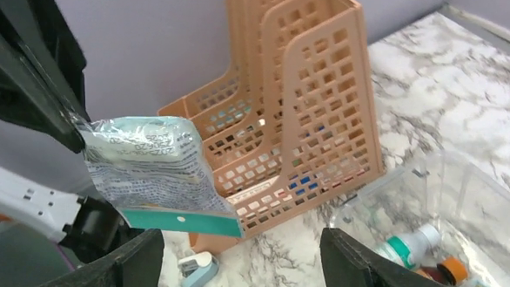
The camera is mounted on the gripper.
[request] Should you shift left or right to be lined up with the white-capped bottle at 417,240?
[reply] right
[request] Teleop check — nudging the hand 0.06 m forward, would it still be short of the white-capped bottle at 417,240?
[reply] yes
